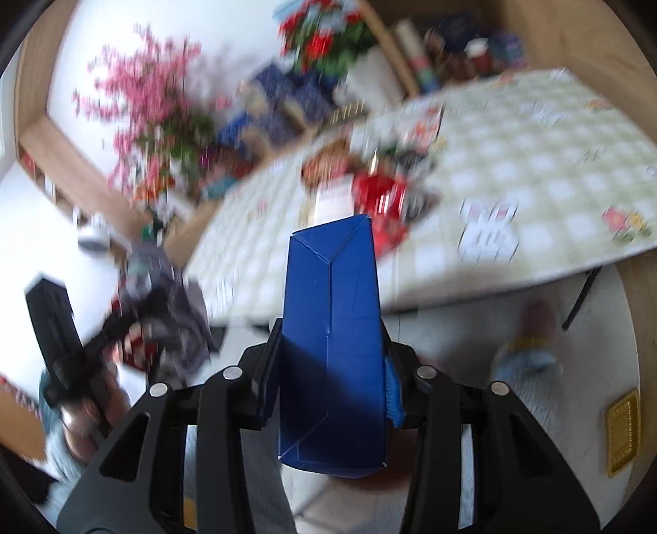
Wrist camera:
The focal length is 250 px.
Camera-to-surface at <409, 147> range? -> about 42.1 cm
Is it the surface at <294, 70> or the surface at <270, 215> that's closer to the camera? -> the surface at <270, 215>
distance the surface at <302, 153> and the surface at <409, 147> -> about 37.4 cm
